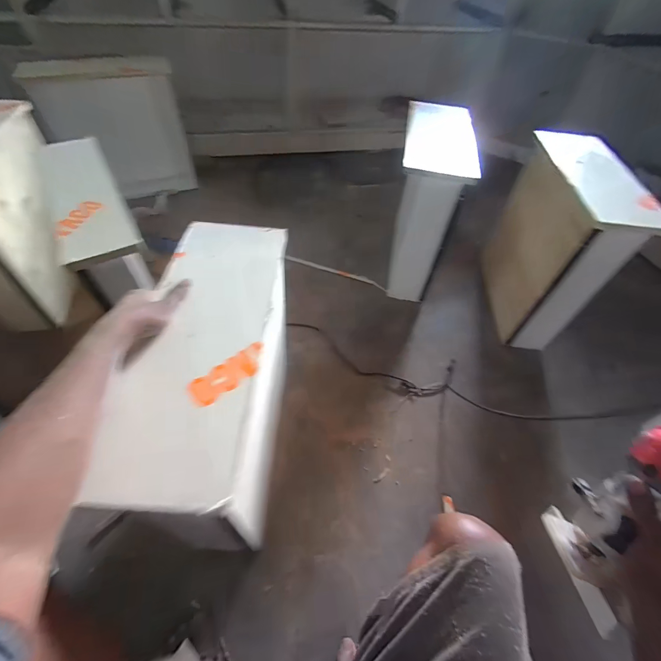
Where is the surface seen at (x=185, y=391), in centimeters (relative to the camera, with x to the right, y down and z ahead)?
(-18.1, 7.6, 41.3)

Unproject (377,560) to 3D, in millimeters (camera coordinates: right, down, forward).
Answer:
(100, 488, 703)

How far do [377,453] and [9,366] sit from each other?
1059mm

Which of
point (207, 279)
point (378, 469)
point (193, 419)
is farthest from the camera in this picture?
point (378, 469)

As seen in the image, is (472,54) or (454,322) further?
(472,54)

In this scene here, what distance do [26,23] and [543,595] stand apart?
265.3cm

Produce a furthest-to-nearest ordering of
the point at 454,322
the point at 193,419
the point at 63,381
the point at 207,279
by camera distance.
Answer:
the point at 454,322, the point at 207,279, the point at 193,419, the point at 63,381

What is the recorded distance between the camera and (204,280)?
517mm

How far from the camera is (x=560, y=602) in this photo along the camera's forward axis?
63.3 cm

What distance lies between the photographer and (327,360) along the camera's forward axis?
1015 mm

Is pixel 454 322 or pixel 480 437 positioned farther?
pixel 454 322

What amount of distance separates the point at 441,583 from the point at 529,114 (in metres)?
2.19

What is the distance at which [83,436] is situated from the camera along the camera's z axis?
0.31 m

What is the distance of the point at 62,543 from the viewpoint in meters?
0.67

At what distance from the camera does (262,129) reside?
91.58 inches

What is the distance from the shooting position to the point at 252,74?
7.050ft

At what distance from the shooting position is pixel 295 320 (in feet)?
3.54

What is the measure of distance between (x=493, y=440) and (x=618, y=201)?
724 millimetres

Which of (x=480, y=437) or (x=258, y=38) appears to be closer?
(x=480, y=437)

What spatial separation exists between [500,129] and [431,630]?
2.25 metres

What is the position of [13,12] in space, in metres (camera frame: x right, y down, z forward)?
(-1.330, -1.335, 1.388)

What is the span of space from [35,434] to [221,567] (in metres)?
0.56

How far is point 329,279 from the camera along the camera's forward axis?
1203 millimetres
